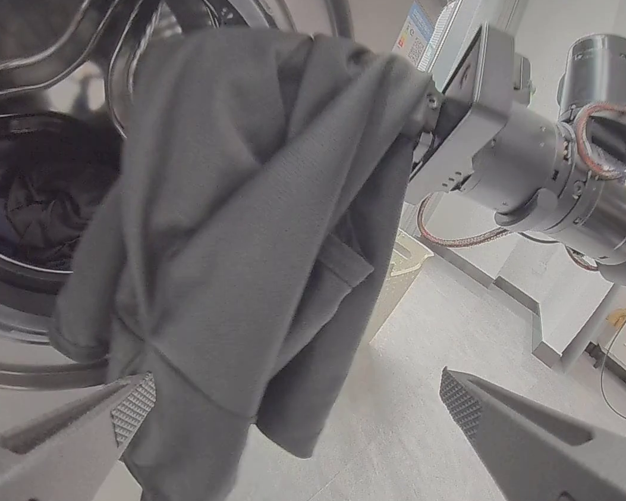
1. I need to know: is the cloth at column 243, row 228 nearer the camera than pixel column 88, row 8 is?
Yep
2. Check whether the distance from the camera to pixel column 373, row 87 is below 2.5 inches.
Nope
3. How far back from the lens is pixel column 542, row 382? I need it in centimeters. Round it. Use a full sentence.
The distance between the lens and pixel column 542, row 382 is 124 centimeters.
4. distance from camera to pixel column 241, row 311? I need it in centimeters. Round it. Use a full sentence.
Pixel column 241, row 311 appears at a camera distance of 13 centimeters.
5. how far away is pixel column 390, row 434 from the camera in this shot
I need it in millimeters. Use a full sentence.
Relative to the camera, pixel column 390, row 434 sits at a depth of 677 millimeters.
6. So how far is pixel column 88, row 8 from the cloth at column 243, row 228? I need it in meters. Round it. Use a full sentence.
The distance separating pixel column 88, row 8 and the cloth at column 243, row 228 is roughly 0.41 meters.
